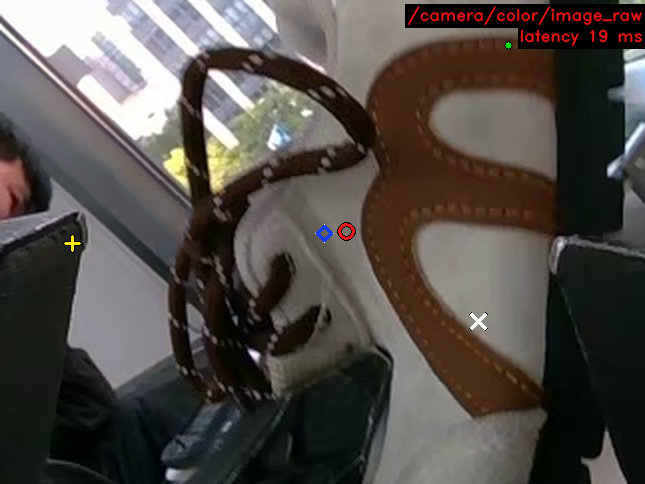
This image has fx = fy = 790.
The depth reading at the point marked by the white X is 135 mm.
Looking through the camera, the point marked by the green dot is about 141 mm away.
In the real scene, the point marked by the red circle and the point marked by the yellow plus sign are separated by 53 mm, point to point.
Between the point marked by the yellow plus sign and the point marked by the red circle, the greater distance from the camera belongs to the point marked by the red circle.
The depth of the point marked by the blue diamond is 138 mm.
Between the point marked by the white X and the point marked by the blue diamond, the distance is 30 mm.
